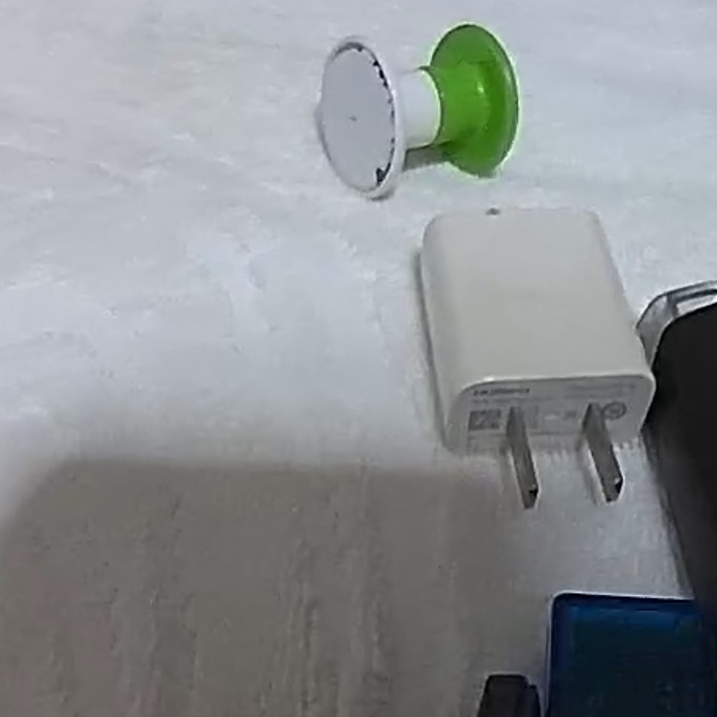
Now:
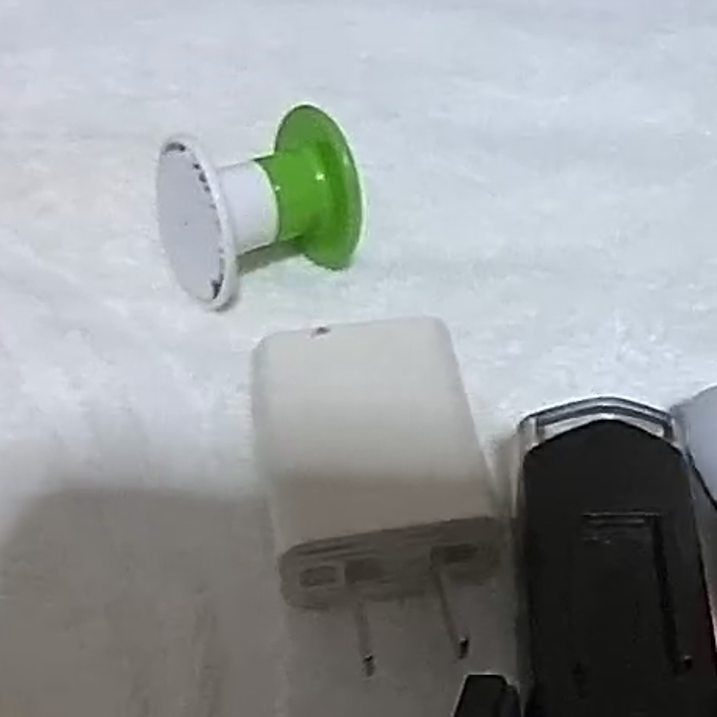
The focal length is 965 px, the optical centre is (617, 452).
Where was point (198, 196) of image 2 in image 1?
[373, 91]
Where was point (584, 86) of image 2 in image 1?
[702, 43]
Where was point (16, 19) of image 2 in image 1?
out of view
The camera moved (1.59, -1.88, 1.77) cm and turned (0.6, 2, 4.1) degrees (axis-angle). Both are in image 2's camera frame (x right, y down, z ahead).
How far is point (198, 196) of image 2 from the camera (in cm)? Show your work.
In image 1: (373, 91)
Lens distortion: too large to triangulate
Estimated depth ~ 15.9 cm
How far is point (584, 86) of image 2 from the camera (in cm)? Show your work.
In image 1: (702, 43)
Lens distortion: too large to triangulate
Estimated depth ~ 24.4 cm
